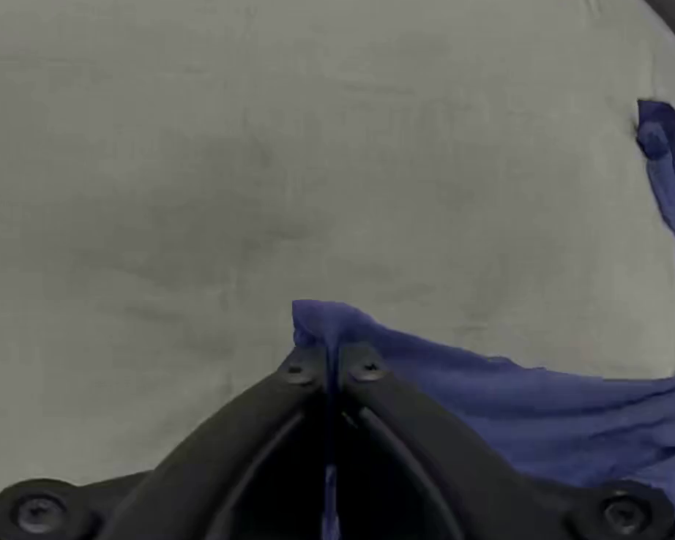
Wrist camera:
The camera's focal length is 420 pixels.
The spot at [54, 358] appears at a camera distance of 8.3in.
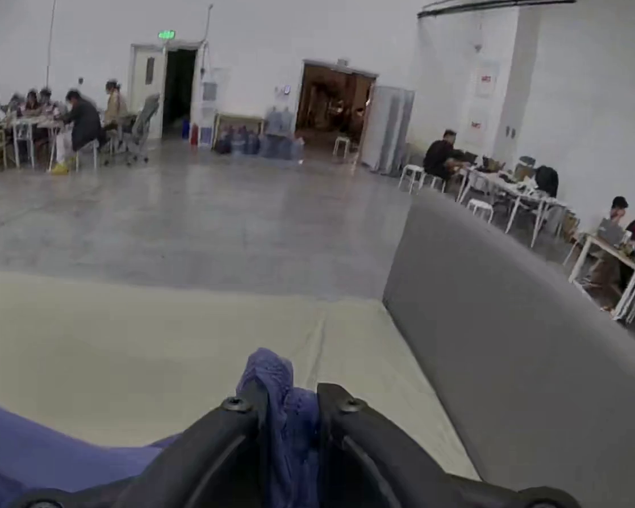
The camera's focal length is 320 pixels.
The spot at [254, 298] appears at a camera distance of 46.3in.
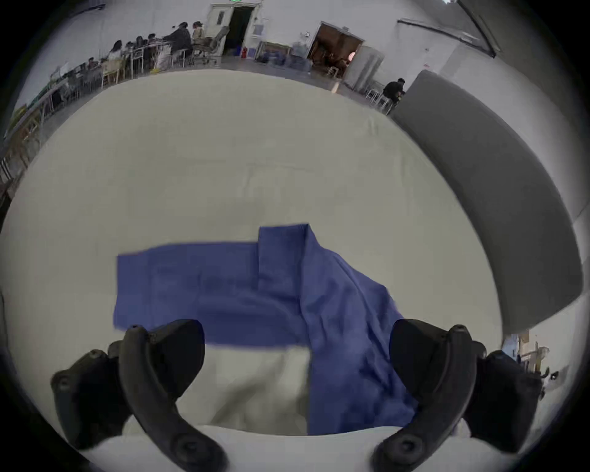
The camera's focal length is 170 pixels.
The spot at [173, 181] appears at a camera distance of 8.0in.
